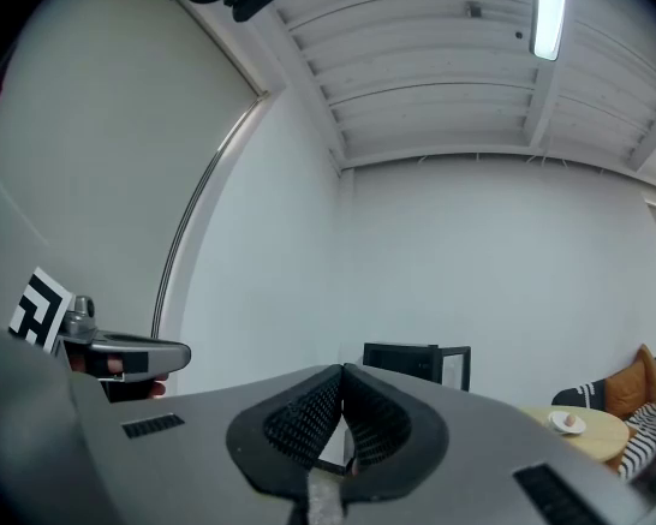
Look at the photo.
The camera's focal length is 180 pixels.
the depth at the point at (357, 329)?
It's roughly 136.8 cm from the lens.
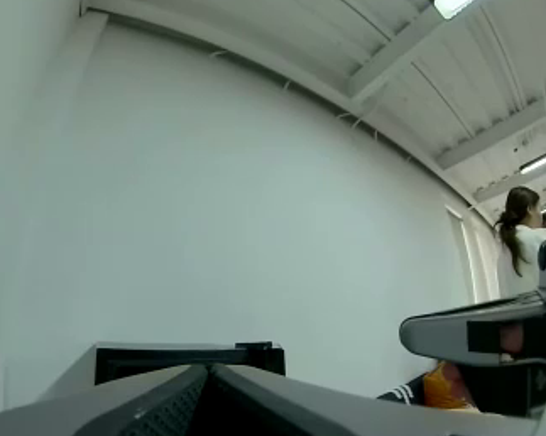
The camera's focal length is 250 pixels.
the depth at the point at (58, 328)?
It's roughly 58.9 cm from the lens.
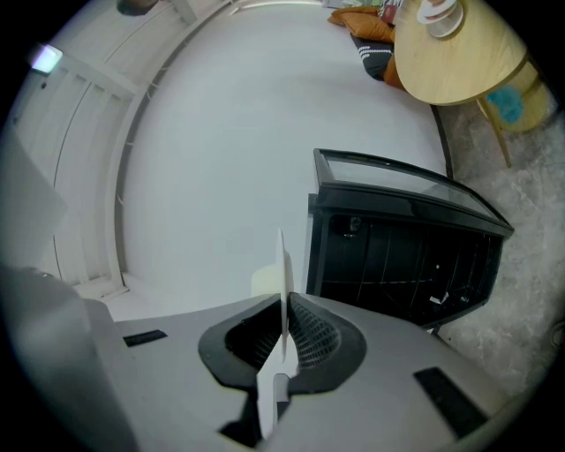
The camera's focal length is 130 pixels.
the depth at the point at (291, 146)?
It's roughly 65.1 cm from the lens.
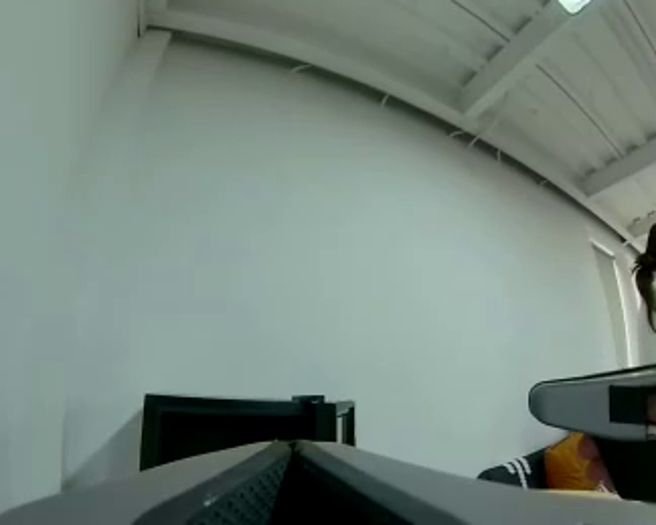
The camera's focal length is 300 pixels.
the depth at the point at (47, 189)?
It's roughly 70.3 cm from the lens.
